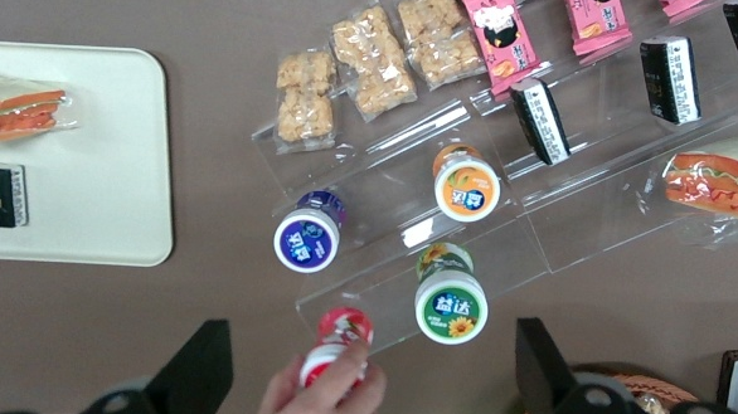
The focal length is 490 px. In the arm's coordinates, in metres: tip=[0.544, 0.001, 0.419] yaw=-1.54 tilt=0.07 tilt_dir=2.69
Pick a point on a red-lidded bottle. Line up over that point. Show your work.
Red-lidded bottle: at (335, 342)
Spot straight below the gripper: (413, 134)
Offset right in the image ≈ -0.062 m
Offset up in the image ≈ -0.143 m
Image right, in the arm's axes = (cos(yaw), sin(yaw)) = (cos(-1.54), sin(-1.54)) = (0.031, -1.000)
Image up, in the arm's axes = (-sin(yaw), cos(yaw)) = (1.000, 0.031)
Move = offset right × image right + offset up × image up = -0.062 × (0.031, -1.000) + (-0.143) × (1.000, 0.031) = (-0.145, 0.058) m
New position = tip + move = (0.544, 0.001) + (-0.145, 0.058) = (0.399, 0.059) m
Length of the move = √((-0.145)² + 0.058²) = 0.156 m
Lined up before the move (within 0.02 m)? 0.156 ≥ 0.02, so no
